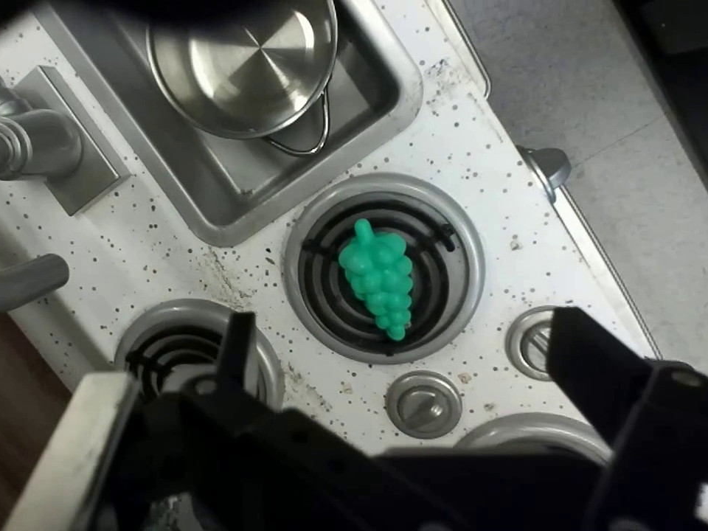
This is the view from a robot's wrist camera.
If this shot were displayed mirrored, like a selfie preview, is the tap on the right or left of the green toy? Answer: right
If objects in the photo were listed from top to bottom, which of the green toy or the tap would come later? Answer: the green toy
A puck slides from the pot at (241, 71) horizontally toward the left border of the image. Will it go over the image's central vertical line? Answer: no
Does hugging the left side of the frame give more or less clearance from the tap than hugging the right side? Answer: less
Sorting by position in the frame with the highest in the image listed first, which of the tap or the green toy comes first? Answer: the tap
